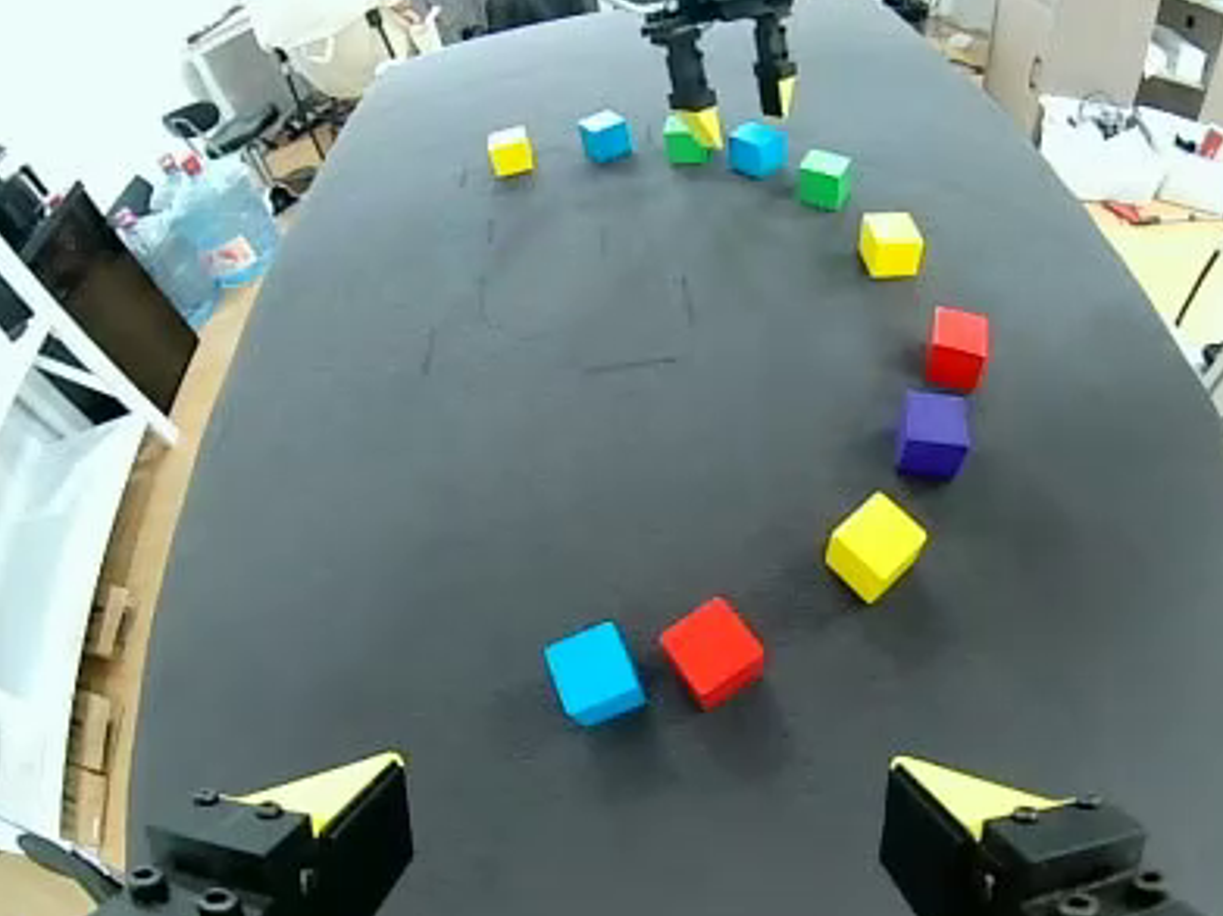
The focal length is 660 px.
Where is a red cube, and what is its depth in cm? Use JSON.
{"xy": [714, 651], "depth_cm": 25.1}
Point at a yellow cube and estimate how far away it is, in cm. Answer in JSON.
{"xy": [874, 545], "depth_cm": 26.1}
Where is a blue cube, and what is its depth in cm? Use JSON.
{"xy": [589, 667], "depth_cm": 25.5}
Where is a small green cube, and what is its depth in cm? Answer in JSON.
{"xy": [824, 170], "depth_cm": 38.7}
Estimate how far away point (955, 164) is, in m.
0.427
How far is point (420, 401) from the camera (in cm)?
37.4
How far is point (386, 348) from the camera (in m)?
0.403
